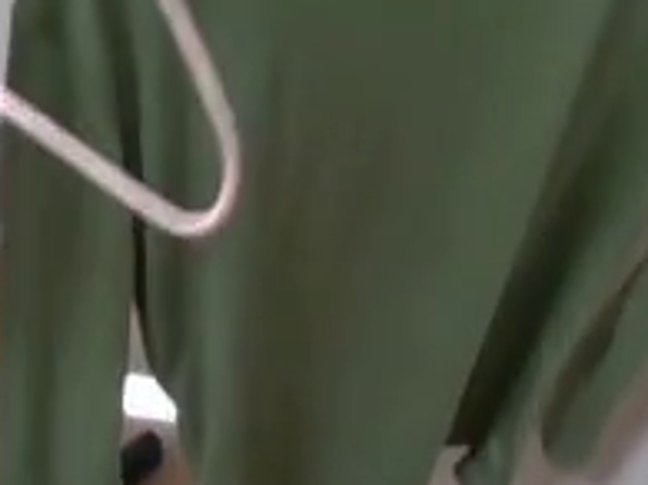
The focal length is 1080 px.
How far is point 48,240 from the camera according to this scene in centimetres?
58.2

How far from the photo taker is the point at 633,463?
0.85m

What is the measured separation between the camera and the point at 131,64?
0.52 meters

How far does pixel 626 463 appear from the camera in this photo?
2.781ft
